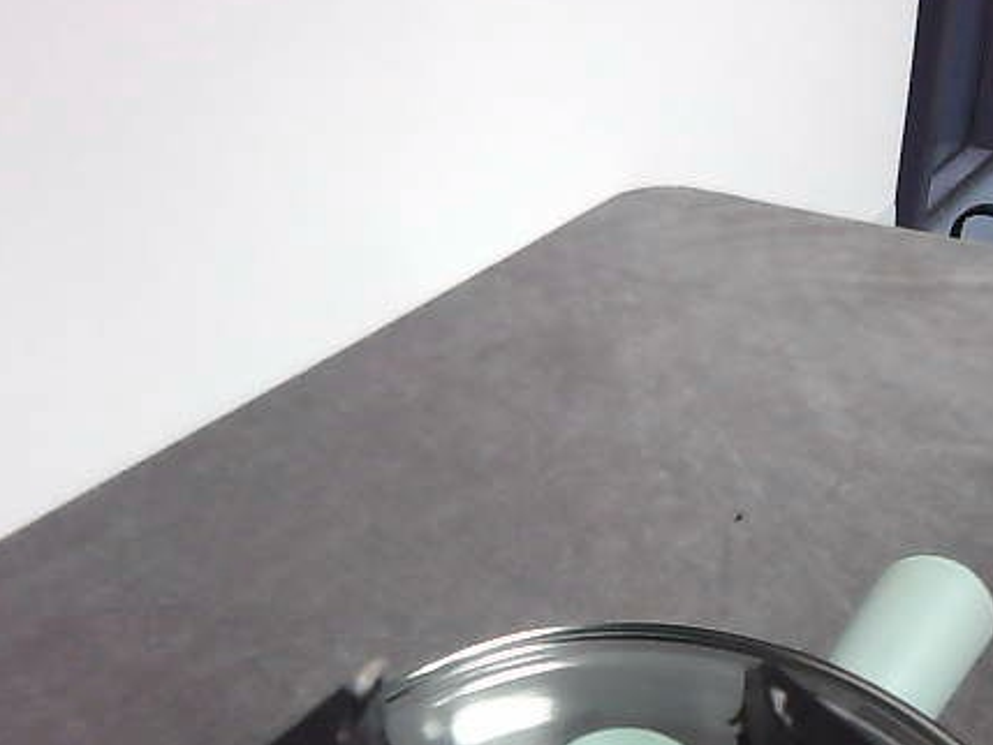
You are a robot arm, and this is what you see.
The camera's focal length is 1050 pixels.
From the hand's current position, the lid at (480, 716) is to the left.
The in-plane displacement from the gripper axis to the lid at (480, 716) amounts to 20 millimetres left and 65 millimetres down.
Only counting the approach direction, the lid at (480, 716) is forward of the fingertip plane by 91 millimetres.
